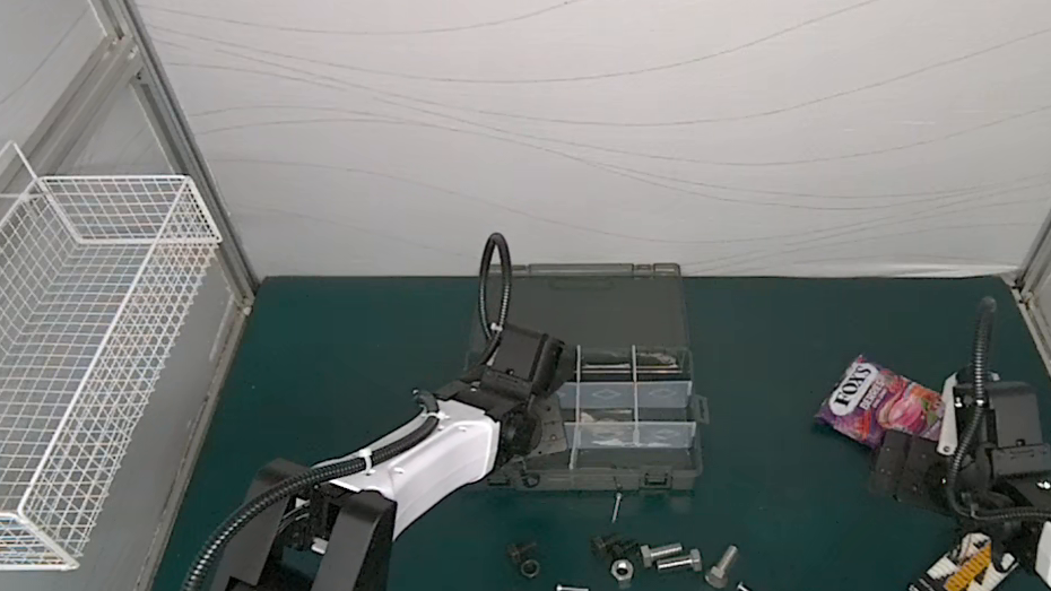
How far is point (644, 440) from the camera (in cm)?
104.5
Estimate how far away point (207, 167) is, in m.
1.109
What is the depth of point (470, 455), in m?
0.650
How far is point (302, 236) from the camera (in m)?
1.201
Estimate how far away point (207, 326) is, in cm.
121.5
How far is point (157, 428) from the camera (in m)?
1.131
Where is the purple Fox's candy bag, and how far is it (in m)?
(870, 401), 1.068 m
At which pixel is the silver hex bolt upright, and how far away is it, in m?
(715, 576), 0.927 m
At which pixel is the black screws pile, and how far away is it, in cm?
(611, 542), 95.6 cm
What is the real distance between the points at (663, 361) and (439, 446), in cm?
55.4
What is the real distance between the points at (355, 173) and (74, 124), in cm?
34.9
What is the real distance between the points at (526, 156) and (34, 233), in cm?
56.2
